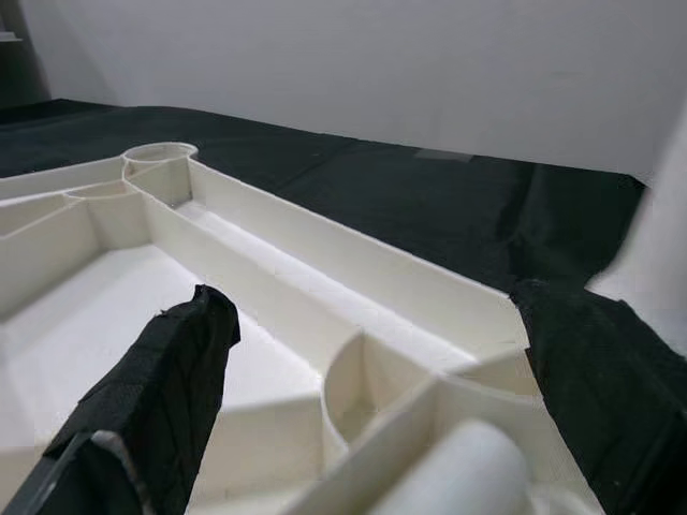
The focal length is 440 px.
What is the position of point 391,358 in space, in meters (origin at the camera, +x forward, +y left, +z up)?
(0.170, -0.015, -0.040)

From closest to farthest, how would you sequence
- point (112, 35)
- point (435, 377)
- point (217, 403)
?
point (217, 403) < point (435, 377) < point (112, 35)

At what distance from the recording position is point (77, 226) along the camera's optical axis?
0.284 meters

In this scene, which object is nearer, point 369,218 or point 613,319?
point 613,319

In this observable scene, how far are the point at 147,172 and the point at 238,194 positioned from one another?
0.085 m

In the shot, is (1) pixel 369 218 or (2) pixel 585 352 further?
(1) pixel 369 218

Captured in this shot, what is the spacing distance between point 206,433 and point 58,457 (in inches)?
1.17

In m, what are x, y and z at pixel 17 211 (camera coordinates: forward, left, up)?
(0.270, 0.208, 0.027)

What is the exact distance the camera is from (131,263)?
0.957ft

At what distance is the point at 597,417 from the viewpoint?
0.071 meters

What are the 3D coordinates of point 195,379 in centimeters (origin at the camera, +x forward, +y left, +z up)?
(7.8, 2.8, -2.2)

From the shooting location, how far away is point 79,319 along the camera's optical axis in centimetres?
23.9

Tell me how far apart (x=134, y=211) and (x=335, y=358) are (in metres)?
0.209

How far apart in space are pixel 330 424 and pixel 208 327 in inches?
3.13

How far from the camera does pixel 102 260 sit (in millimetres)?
293

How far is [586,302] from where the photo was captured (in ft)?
0.262

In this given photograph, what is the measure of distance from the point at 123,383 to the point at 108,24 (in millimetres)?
975

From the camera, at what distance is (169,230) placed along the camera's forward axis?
28.9cm

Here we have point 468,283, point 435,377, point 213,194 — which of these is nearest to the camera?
point 435,377

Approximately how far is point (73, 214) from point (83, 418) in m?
0.267

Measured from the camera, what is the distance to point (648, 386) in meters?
0.063

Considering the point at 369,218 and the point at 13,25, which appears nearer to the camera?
the point at 369,218

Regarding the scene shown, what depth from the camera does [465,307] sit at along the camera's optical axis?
21.1cm
